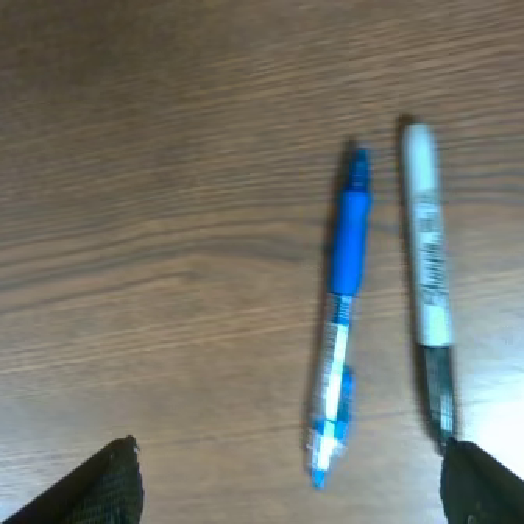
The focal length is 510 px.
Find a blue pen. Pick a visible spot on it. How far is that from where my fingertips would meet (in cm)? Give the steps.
Where the fingertips would meet: pixel (293, 464), depth ≈ 9.5 cm
Blue pen: pixel (336, 382), depth ≈ 21.7 cm
Forward = object depth − fingertip depth = 21.7 − 9.5 = 12.2 cm
Right of the fingertips ≈ 1.8 cm
Down from the fingertips ≈ 1.0 cm
Distance = √(forward² + right² + down²) = √(12.2² + 1.8² + 1.0²) = 12.4 cm
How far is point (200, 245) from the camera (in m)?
0.21
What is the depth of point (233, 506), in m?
0.23
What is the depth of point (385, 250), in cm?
21.0
